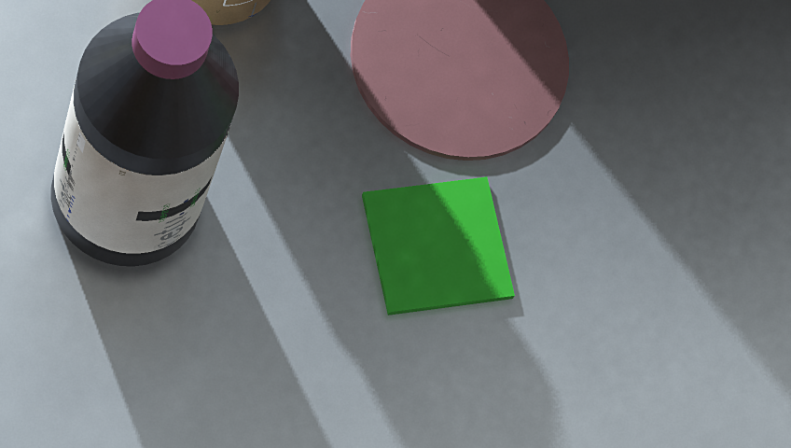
> What's the depth of the bottle at pixel (144, 133) in this frame? A rough figure will do.
Roughly 4 feet
> Measure how far the surface at (104, 77) and the surface at (689, 320) are from each other. A rough figure will do.
Roughly 1 foot
> How far off is the surface at (380, 265) from whoever took this picture? A rough figure will do.
Roughly 5 feet
> what is distance of the tile at pixel (437, 245) to the camera
A rough figure will do.
Roughly 5 feet
> Estimate how far from the lens the surface at (108, 256) is. A rough figure will do.
Roughly 5 feet
